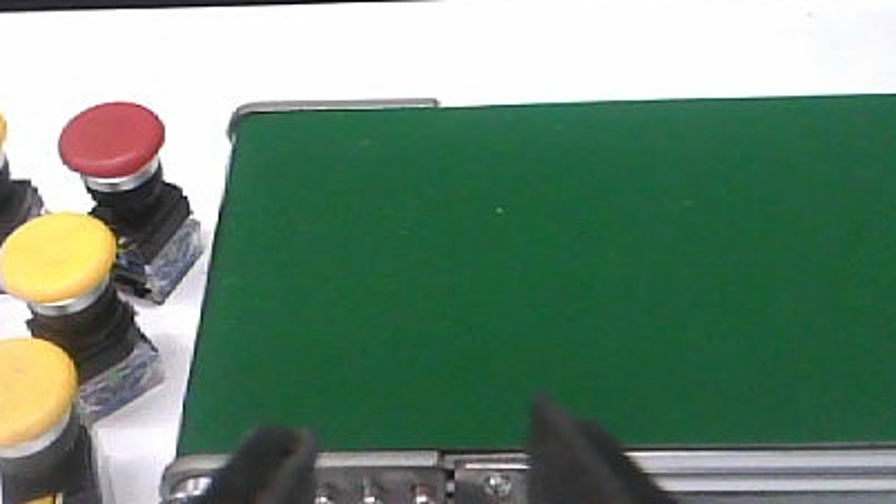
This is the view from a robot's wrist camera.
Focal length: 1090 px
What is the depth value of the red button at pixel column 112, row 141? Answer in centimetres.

Depth: 39.6 cm.

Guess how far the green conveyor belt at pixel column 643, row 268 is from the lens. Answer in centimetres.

35.3 cm.

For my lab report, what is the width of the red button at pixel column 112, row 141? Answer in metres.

About 0.037 m across.

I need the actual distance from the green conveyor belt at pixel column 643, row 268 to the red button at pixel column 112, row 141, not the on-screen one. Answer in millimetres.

It comes to 194 mm.

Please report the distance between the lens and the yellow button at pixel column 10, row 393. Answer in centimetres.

Roughly 32.2 cm.

